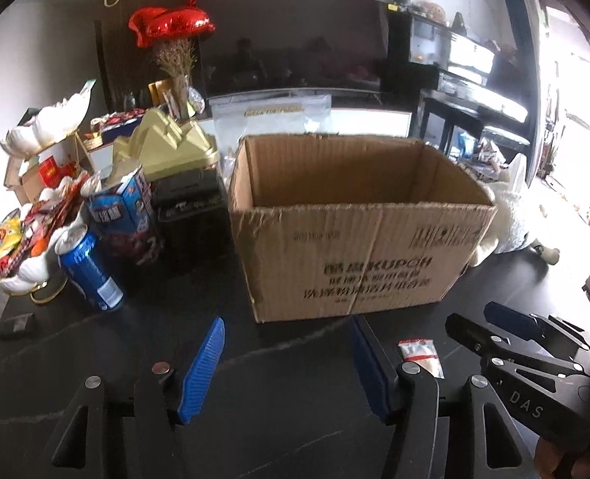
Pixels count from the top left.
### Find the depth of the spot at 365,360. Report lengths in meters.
0.089

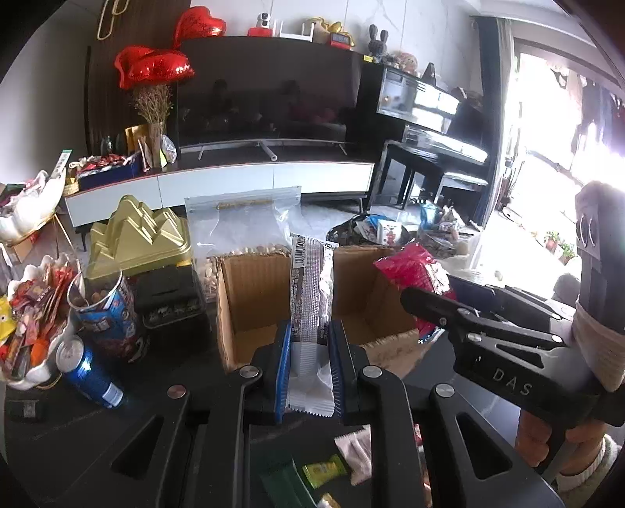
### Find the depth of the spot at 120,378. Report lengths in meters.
0.249

